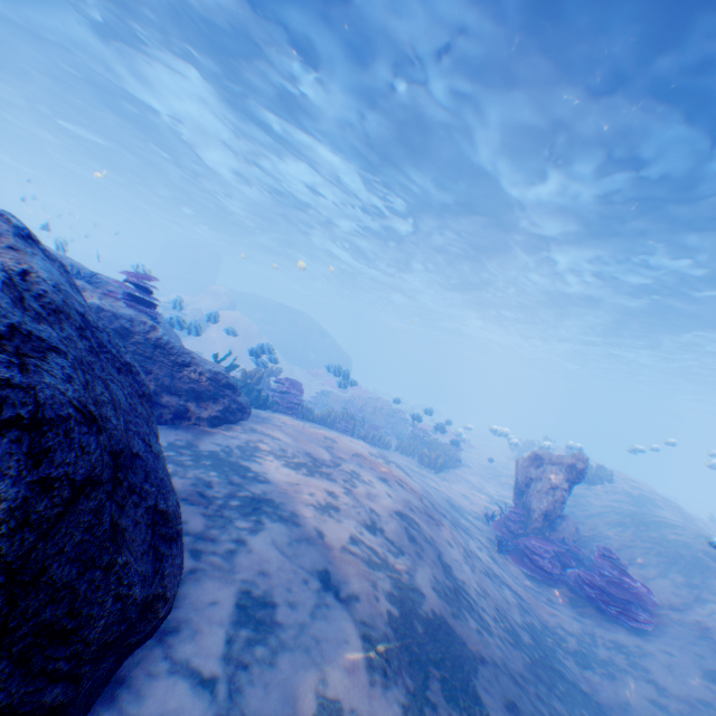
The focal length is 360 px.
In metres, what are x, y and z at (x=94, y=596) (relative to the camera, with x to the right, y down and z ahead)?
(-1.11, 1.01, 1.51)

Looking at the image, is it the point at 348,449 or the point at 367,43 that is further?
the point at 367,43

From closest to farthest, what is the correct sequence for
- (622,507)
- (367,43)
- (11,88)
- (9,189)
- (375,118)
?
1. (367,43)
2. (622,507)
3. (375,118)
4. (11,88)
5. (9,189)

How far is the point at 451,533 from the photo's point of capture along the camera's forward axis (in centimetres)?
659

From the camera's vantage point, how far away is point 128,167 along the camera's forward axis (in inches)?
1169

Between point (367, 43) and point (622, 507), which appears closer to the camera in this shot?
point (367, 43)

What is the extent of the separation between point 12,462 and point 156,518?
1.21m

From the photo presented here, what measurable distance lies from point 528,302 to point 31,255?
107ft

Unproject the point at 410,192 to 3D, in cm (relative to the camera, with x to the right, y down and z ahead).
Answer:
(274, -869, 1886)

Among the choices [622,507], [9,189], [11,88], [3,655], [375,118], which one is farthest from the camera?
[9,189]

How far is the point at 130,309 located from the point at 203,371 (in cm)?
154

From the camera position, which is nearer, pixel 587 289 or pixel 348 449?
pixel 348 449

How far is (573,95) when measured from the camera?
1037 cm

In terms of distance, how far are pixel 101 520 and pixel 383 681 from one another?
2541 mm

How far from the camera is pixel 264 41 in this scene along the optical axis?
1210 centimetres

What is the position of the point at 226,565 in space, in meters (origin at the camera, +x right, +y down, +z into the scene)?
(-1.14, 1.80, 3.11)

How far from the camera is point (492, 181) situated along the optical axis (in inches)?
614

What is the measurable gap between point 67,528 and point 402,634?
10.2ft

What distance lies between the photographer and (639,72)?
30.0 ft

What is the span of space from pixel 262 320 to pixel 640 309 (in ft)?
103

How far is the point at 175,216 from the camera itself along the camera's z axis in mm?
41688

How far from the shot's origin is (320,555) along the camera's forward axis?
3670 millimetres

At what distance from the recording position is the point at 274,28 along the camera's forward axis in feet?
37.5
